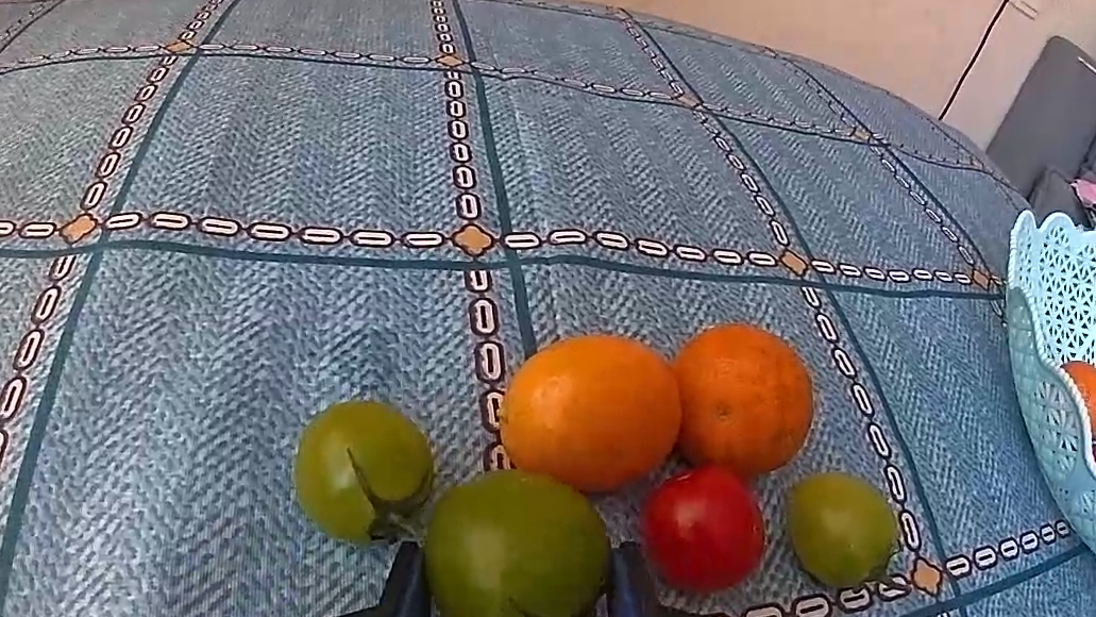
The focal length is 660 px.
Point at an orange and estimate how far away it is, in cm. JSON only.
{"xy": [594, 405], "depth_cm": 14.2}
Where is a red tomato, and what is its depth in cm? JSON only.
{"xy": [701, 526], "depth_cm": 13.8}
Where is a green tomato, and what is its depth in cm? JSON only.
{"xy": [842, 526], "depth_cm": 14.6}
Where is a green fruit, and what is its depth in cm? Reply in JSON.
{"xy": [518, 549], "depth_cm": 10.9}
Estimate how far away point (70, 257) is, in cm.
16.2
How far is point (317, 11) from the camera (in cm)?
30.3
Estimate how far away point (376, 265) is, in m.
0.19
